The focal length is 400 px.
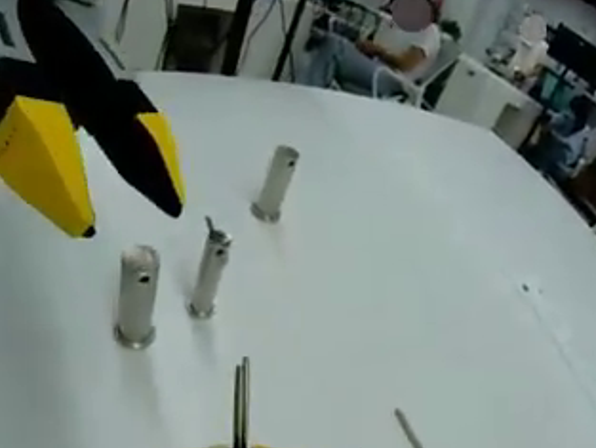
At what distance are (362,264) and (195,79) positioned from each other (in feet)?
1.276

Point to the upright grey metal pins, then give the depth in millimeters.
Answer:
[138, 296], 185 millimeters

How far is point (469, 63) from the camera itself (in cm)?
303.9

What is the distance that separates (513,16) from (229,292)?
6.047 m

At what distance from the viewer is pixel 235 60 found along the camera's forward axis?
0.910 m

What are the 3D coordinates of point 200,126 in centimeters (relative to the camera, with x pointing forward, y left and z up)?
(44.8, 10.9, 11.4)

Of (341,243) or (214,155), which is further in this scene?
(214,155)

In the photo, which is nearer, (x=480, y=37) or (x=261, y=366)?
(x=261, y=366)

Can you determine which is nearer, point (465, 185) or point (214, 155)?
point (214, 155)

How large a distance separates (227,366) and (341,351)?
83 mm

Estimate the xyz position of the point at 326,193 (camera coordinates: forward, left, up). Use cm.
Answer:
(42.1, -3.0, 3.2)

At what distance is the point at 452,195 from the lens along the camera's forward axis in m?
0.552

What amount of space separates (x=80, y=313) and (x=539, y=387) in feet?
1.290

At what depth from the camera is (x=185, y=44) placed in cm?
219.9

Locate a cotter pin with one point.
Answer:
(242, 401)

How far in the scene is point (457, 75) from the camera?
3.139m

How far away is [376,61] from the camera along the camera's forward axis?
6.859 feet

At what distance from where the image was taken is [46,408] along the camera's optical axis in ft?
0.532

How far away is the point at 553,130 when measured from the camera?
3393 mm
